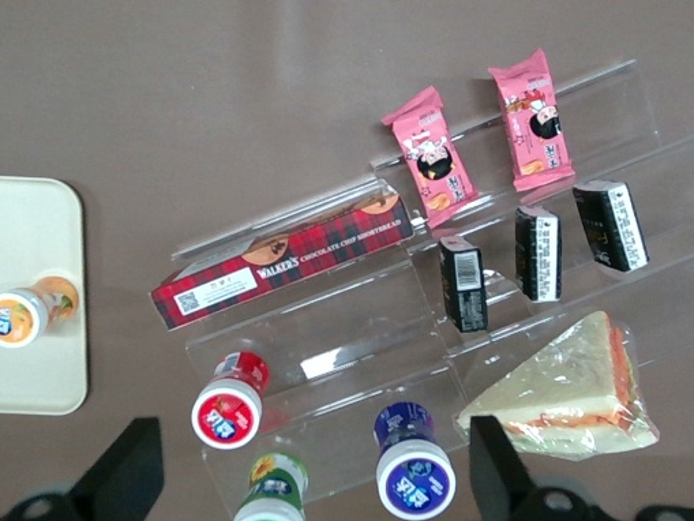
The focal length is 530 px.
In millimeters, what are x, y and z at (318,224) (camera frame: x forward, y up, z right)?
(463, 32, -25)

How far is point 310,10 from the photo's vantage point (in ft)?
1.743

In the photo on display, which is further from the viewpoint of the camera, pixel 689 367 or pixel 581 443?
pixel 689 367

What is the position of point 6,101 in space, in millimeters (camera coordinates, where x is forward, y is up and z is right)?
(545, 167, -358)

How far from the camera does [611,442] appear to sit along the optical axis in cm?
36.1

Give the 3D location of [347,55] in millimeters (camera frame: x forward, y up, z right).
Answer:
(540, 215, 0)

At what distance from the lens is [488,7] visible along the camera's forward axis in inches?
20.93

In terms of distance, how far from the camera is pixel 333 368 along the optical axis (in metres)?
0.591

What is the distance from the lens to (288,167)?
0.561 meters

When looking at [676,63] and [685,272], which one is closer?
[676,63]

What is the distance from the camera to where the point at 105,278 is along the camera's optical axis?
58.3 centimetres

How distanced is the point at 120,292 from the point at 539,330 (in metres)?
0.467

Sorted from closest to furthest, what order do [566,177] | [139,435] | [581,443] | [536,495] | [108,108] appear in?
[536,495] < [139,435] < [581,443] < [566,177] < [108,108]

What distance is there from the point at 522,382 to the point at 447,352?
0.147 meters

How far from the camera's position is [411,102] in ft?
1.643

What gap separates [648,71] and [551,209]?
0.187 m

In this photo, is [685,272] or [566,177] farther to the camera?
[685,272]

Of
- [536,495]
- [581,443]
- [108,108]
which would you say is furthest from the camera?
[108,108]

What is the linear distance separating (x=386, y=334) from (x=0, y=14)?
0.523 metres

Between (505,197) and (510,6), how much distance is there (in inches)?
7.81

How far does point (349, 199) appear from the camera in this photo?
0.563 meters

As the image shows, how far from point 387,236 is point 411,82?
0.188 metres

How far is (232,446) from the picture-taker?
17.29 inches
